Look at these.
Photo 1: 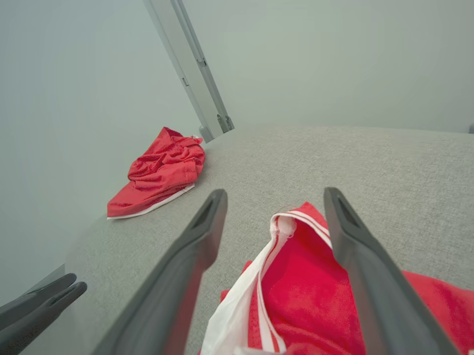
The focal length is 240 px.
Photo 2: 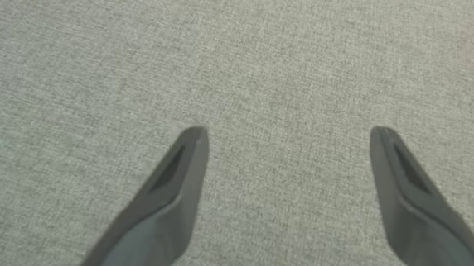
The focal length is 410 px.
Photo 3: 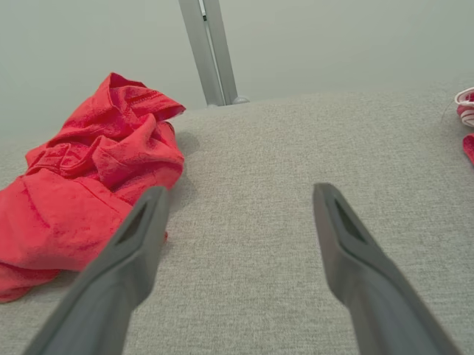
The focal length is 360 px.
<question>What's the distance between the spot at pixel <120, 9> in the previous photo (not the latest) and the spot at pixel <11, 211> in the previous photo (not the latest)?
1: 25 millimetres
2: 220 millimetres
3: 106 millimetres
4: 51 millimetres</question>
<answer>3</answer>
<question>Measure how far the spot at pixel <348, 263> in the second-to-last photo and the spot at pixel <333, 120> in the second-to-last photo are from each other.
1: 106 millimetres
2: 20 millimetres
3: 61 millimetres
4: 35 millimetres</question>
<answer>3</answer>
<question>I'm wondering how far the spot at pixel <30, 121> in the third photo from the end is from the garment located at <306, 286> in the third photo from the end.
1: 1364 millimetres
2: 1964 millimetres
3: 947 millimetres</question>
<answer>3</answer>
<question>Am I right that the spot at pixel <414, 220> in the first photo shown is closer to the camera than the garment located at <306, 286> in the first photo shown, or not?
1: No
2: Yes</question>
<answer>1</answer>
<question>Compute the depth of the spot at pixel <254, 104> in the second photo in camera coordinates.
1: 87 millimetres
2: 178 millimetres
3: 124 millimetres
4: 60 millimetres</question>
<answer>2</answer>
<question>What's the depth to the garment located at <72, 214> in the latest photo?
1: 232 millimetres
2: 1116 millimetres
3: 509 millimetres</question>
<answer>1</answer>
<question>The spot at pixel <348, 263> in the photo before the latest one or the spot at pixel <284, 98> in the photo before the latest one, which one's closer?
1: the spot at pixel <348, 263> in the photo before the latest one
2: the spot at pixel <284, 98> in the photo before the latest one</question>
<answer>1</answer>
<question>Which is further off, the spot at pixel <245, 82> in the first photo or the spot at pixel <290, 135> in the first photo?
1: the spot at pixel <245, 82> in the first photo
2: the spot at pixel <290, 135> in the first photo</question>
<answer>1</answer>
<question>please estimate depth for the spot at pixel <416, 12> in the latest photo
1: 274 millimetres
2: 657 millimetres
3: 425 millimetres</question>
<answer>2</answer>
